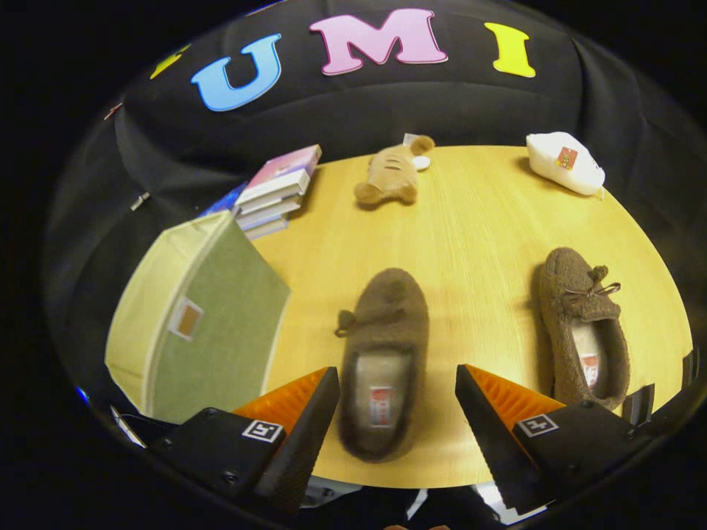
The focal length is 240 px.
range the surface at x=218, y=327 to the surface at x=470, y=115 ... 82.4 centimetres
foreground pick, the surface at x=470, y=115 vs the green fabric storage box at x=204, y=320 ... The green fabric storage box at x=204, y=320
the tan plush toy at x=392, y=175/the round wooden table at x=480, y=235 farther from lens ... The tan plush toy
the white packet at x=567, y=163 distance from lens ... 27.5 centimetres
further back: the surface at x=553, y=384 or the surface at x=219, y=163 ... The surface at x=219, y=163
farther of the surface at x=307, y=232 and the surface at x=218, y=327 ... The surface at x=307, y=232
